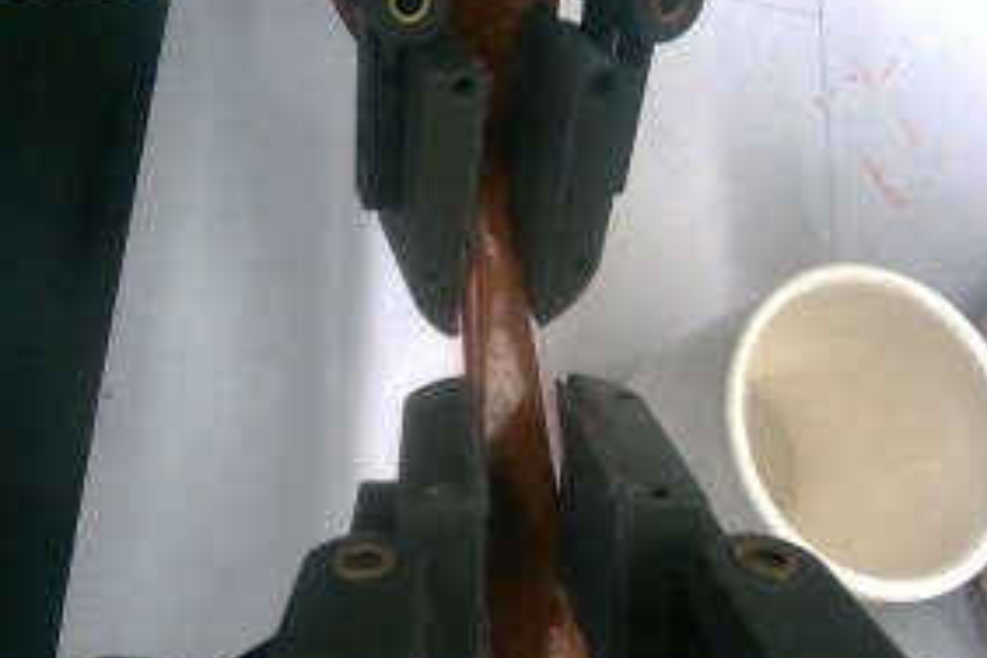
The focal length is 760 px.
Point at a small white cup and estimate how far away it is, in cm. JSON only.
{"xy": [831, 400], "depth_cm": 18.3}
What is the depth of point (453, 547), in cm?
7.4
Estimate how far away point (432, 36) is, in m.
0.079
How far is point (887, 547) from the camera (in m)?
0.153
